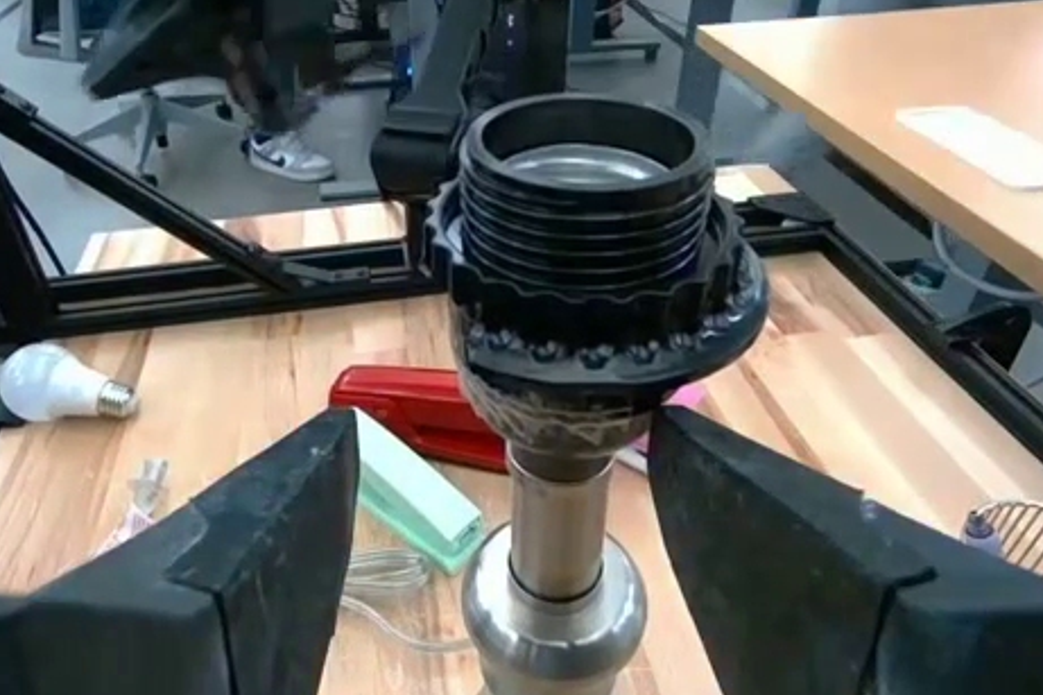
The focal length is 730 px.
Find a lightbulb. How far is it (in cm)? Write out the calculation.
Location: (59, 388)
Edges: (66, 349), (66, 417)
Size in pixels = 417 − 349 = 68 px
Physical size ≈ 4.9 cm
Depth = focal length × physical size ÷ size in pixels = 730 × 4.9 ÷ 68 = 52.6 cm
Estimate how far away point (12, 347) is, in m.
0.618
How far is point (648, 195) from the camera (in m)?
0.083
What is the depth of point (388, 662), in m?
0.387
